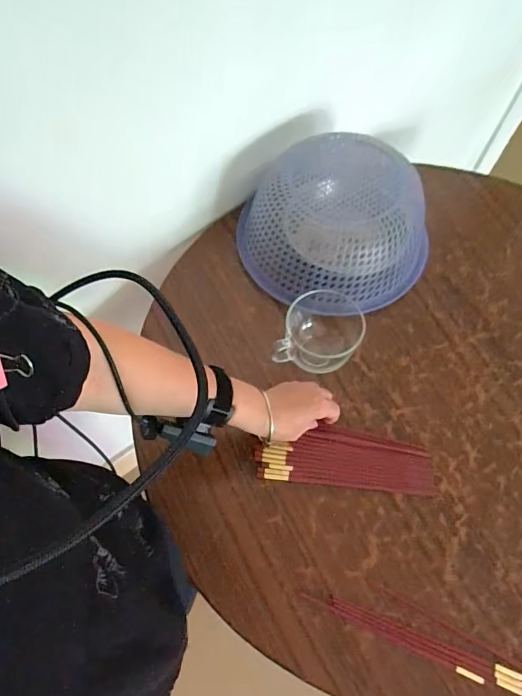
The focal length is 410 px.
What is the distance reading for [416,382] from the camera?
62.5 cm

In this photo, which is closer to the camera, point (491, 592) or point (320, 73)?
point (491, 592)

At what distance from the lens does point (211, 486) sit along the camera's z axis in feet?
1.722

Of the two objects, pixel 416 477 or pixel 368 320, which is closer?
pixel 416 477

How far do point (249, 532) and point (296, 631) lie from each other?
0.434 ft

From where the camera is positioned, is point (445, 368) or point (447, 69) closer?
point (445, 368)

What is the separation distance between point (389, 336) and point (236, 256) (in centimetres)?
28.3

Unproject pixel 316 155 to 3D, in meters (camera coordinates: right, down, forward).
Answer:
(0.083, -0.279, 0.733)

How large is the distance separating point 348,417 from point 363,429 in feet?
0.089

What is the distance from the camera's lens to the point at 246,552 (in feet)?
1.606

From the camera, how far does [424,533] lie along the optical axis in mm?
509

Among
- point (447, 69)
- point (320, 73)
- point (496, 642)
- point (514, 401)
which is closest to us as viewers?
point (496, 642)

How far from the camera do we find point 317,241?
628 mm

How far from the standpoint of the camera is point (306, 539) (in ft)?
1.640

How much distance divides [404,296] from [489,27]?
2.004ft

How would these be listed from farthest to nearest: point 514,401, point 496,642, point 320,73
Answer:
point 320,73 → point 514,401 → point 496,642

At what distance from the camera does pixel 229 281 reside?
0.711 m

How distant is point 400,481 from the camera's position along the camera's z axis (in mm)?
539

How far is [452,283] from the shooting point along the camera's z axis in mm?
725

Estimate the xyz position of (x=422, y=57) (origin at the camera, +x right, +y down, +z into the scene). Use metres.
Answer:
(0.297, -0.515, 0.941)

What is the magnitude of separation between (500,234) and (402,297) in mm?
214

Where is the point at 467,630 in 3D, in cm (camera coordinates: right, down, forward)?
(25.4, 34.9, 45.1)

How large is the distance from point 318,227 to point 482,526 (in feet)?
1.503
